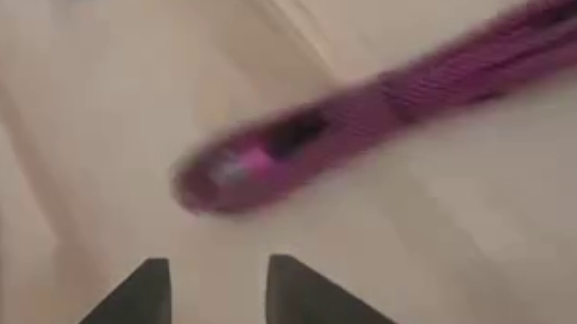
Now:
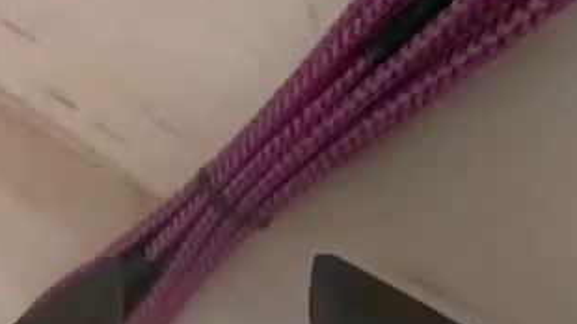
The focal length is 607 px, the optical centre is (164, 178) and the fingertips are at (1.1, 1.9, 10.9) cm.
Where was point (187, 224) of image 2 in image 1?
[352, 109]
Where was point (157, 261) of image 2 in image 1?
[317, 130]
